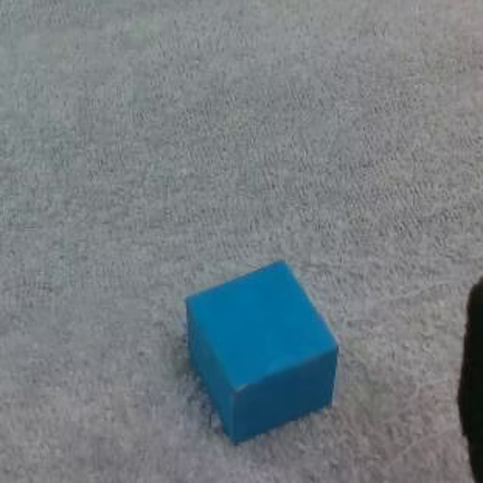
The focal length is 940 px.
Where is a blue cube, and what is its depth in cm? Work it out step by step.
Position in the image: (263, 351)
Opposite edges: (233, 279), (291, 419)
Size in the image = √((291 - 233)² + (419 - 279)²) = 152 px
Physical size ≈ 3.9 cm
Depth = focal length × physical size / size in the image = 940 × 3.9 / 152 = 24.1 cm
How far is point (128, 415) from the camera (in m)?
0.252
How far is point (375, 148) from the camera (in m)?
0.316
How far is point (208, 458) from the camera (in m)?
0.242
